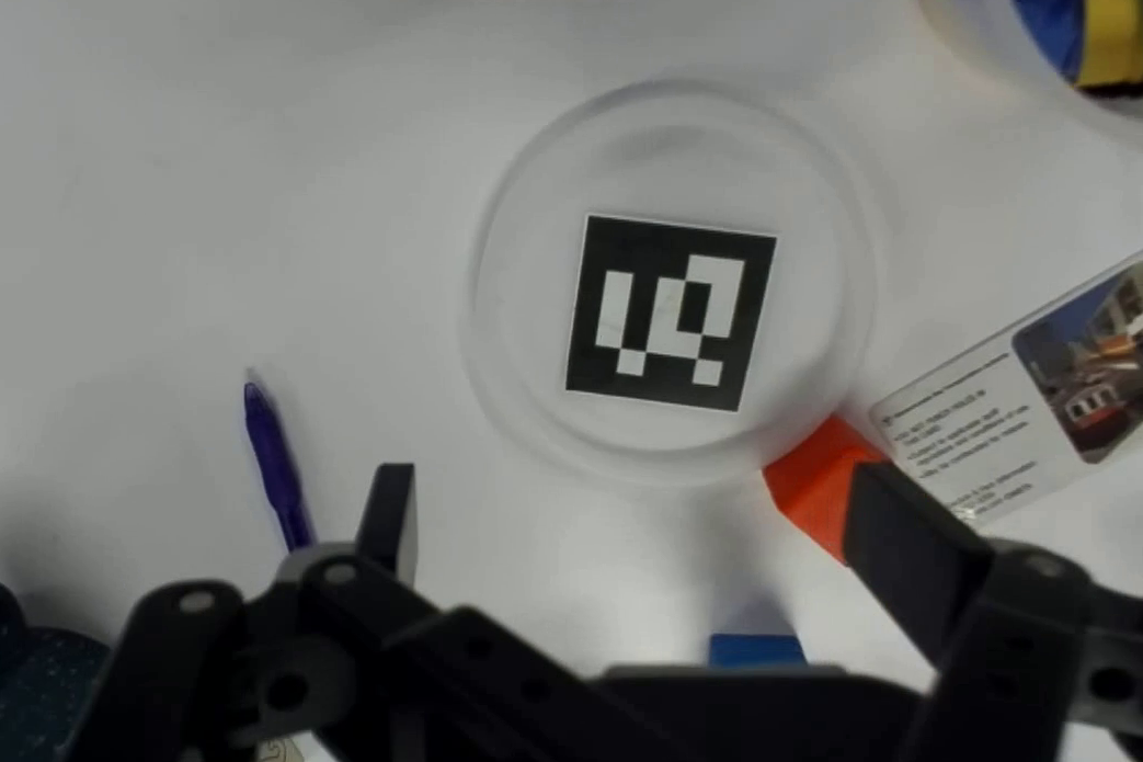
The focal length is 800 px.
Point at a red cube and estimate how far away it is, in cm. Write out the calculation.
Pixel: (819, 484)
Opposite edges: (796, 525), (866, 440)
Span in the image = √((866 - 796)² + (525 - 440)²) = 110 px
Actual span ≈ 3.4 cm
Distance = focal length · actual span / span in the image = 800 · 3.4 / 110 = 24.7 cm
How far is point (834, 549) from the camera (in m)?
0.24
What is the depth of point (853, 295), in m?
0.24
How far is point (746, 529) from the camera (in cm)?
26.8
